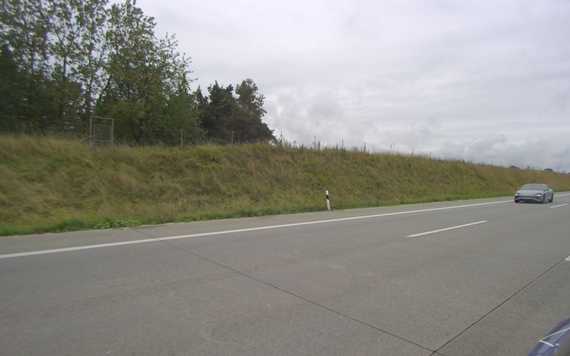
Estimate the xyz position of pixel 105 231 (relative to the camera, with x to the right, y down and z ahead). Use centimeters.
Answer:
(-531, 152, 966)

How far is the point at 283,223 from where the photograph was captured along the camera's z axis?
1162cm

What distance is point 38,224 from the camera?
1023 cm

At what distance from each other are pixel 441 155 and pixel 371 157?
739 inches

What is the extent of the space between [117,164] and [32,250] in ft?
35.9

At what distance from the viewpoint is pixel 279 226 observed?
10.7 meters

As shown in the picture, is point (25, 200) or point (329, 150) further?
point (329, 150)

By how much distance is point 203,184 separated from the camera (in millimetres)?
18676

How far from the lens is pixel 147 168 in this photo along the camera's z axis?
17928 millimetres

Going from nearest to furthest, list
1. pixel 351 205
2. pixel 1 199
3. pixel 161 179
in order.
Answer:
pixel 1 199, pixel 161 179, pixel 351 205

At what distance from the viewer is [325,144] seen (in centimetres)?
2977

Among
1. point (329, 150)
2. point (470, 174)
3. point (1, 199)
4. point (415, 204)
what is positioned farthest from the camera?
point (470, 174)

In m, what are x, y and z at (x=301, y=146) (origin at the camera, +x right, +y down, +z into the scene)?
(1.41, -2.54, 27.51)

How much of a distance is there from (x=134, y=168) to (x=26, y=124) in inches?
508

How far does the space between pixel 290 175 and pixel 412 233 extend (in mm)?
14422

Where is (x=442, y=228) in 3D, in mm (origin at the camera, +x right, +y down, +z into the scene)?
(5065, 1572, 10376)

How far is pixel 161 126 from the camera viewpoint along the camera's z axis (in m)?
31.5

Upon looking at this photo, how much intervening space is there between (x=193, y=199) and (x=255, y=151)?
8.19 m

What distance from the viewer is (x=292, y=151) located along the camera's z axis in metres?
26.1

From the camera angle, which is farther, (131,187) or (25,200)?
(131,187)

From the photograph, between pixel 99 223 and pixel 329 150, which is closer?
pixel 99 223

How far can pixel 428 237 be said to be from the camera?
28.8ft

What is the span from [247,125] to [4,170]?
33442mm
